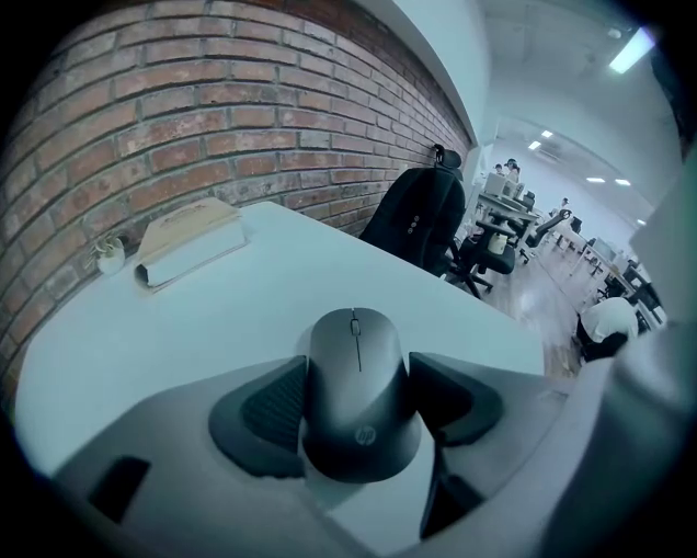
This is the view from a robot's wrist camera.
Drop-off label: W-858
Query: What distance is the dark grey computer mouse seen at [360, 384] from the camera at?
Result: 0.075 m
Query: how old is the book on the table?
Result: I can't tell its age from a photo.
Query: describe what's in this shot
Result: A gripper holds a computer mouse over a white table with a thick book and a tiny potted plant by a brick wall, with office chairs, desks and people in the background.
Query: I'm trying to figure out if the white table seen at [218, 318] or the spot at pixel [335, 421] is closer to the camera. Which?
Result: the spot at pixel [335, 421]
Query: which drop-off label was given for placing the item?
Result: The drop-off label is W-858.
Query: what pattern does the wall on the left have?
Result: Red brick with pale mortar lines
